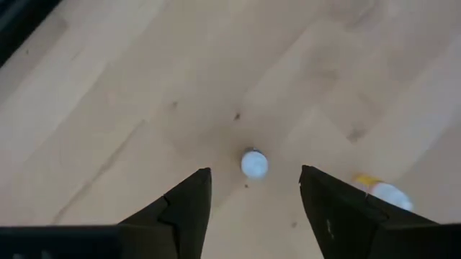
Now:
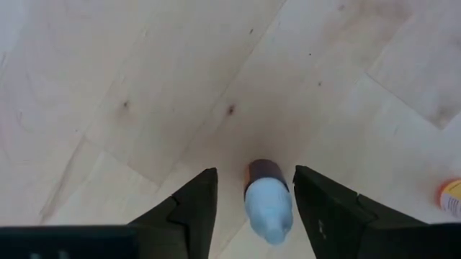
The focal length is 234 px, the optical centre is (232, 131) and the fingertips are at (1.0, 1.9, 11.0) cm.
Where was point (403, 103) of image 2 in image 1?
[334, 126]
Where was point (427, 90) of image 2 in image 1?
[346, 120]
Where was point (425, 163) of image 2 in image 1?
[346, 163]
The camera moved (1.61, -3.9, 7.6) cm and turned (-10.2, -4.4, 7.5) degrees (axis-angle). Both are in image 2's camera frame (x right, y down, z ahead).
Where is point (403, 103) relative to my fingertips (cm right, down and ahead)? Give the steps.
Same point in image 1: (334, 126)
Lens distortion: small
With the camera's turn undone = (334, 126) rotated by (10.2, 4.4, -7.5) degrees = (355, 67)
Shift in x = 355 - 403 = -48 px
Pixels from centre = 355 - 232 = 123 px
Depth = (focal length · move right - pixels from centre · move ahead) / shift = (234 · 1.61 - 123 · 7.6) / (-48) = (376.74 - 934.8) / (-48) = -558.06 / (-48) = 11.6 cm
Right of the camera = (x - centre x) · depth / focal length = (403 - 232) · 11.6 / 234 = 8.5 cm
Down from the camera = (y - centre y) · depth / focal length = (103 - 131) · 11.6 / 234 = -1.4 cm
From the fingertips = (right, down, depth) - fingertips = (8.5, -1.4, 11.6) - (1.0, 1.9, 11.0) = (7.5, -3.3, 0.6) cm
Between the fingers? no
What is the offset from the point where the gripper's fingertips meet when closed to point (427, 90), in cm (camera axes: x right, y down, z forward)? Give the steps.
Same point in image 1: (346, 120)
Lens distortion: small
With the camera's turn undone = (346, 120) rotated by (10.2, 4.4, -7.5) degrees = (368, 59)
Shift in x = 368 - 427 = -59 px
Pixels from centre = 368 - 232 = 136 px
Depth = (focal length · move right - pixels from centre · move ahead) / shift = (234 · 1.61 - 136 · 7.6) / (-59) = (376.74 - 1033.6) / (-59) = -656.86 / (-59) = 11.1 cm
Right of the camera ≈ 9.4 cm
Down from the camera ≈ -2.0 cm
From the fingertips = (right, down, depth) - fingertips = (9.4, -2.0, 11.1) - (1.0, 1.9, 11.0) = (8.4, -3.9, 0.1) cm
Between the fingers? no
